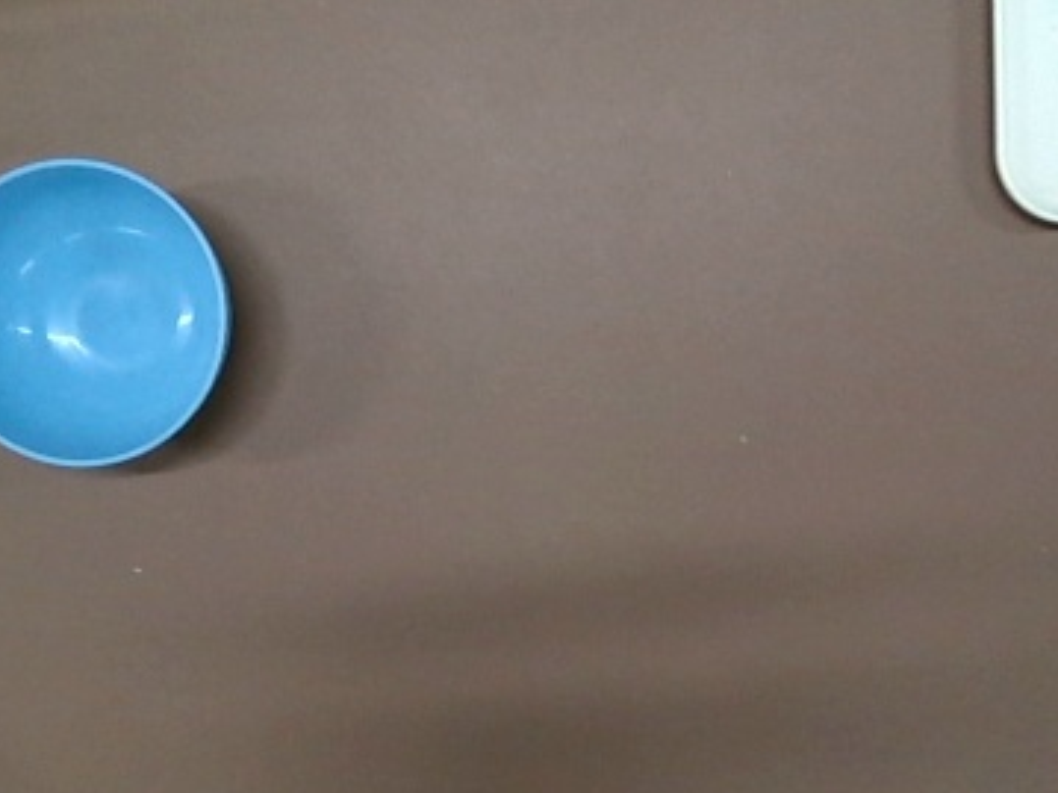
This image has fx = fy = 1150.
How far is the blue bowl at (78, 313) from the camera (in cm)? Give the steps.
Real size ≈ 13.6 cm
Edges: (78, 160), (78, 467)
Apparent size = 467 - 160 = 307 px
Depth = focal length · real size / apparent size = 1150 · 13.6 / 307 = 50.9 cm
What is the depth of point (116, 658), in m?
0.566
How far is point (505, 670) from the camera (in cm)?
56.0
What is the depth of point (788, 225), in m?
0.538
